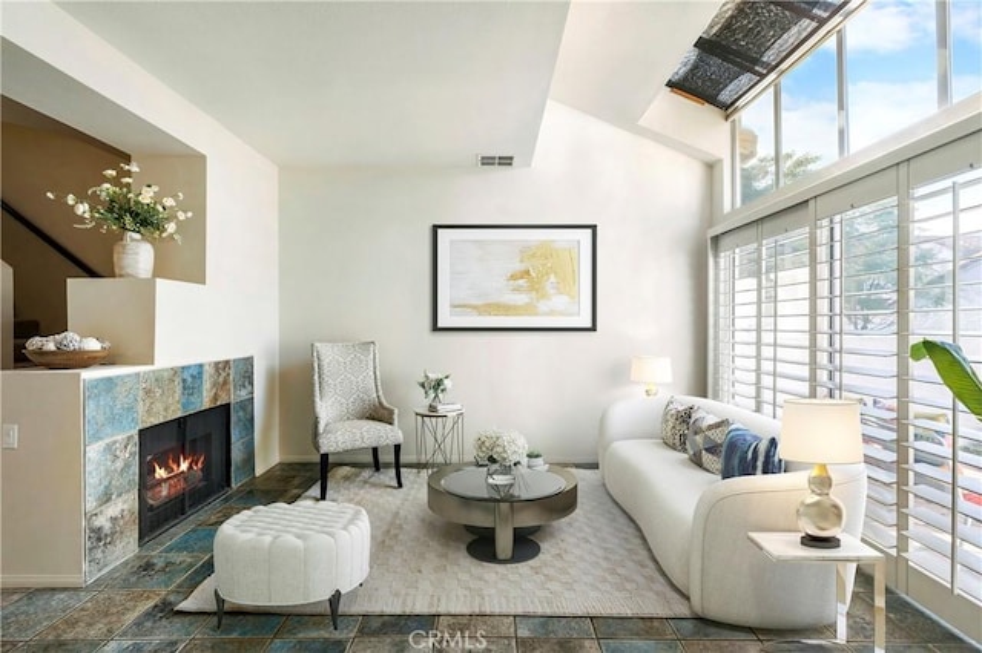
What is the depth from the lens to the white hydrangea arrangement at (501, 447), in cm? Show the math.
Edge pixels: (474, 445), (528, 448)
True size parallel to the image plane: about 33.1 cm
Size in pixels = sqrt((528 - 474)^2 + (448 - 445)^2) = 54 px
Focal length: about 550 px
Distance = focal length * true size / size in pixels = 550 * 33.1 / 54 = 337.1 cm
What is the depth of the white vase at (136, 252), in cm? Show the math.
Edge pixels: (133, 232), (133, 278)
True size parallel to the image plane: about 28.2 cm
Size in pixels = 278 - 232 = 46 px
Distance = focal length * true size / size in pixels = 550 * 28.2 / 46 = 337.2 cm
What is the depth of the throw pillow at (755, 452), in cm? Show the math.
Edge pixels: (721, 460), (782, 460)
True size parallel to the image plane: about 31.6 cm
Size in pixels = 782 - 721 = 61 px
Distance = focal length * true size / size in pixels = 550 * 31.6 / 61 = 284.9 cm
